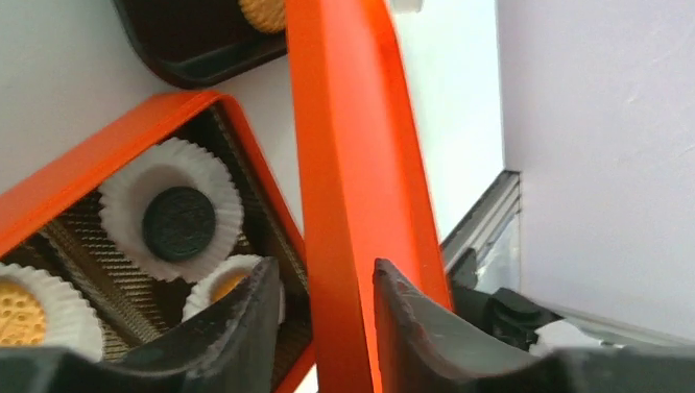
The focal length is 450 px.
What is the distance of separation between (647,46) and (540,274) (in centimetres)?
44.1

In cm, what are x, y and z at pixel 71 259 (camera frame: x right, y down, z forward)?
(-12.6, 2.9, 19.8)

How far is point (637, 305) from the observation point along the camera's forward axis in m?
0.791

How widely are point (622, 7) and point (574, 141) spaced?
0.197 meters

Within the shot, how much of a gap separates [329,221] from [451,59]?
0.454 meters

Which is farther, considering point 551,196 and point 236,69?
point 551,196

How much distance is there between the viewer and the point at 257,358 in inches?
3.82

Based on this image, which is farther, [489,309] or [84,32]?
[489,309]

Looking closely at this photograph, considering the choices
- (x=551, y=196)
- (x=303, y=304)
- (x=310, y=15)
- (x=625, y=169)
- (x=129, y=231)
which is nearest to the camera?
(x=310, y=15)

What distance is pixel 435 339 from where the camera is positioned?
0.079 meters

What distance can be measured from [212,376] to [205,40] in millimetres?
261

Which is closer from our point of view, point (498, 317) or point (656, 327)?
point (498, 317)

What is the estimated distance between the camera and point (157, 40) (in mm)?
254

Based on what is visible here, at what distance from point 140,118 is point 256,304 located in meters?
0.171

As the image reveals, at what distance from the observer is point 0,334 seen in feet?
0.646

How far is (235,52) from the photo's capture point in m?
0.294

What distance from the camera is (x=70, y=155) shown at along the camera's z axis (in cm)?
21.9

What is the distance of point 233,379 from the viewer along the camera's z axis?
0.074 m

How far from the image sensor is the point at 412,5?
18.29 inches

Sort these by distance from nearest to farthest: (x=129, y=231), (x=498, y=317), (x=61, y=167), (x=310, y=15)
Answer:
(x=310, y=15) < (x=61, y=167) < (x=129, y=231) < (x=498, y=317)

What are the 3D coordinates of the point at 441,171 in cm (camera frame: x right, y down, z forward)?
(11.8, -3.1, 57.2)

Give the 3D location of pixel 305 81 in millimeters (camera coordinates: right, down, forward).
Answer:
(-16, -43, 170)

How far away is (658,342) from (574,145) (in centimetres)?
38.3
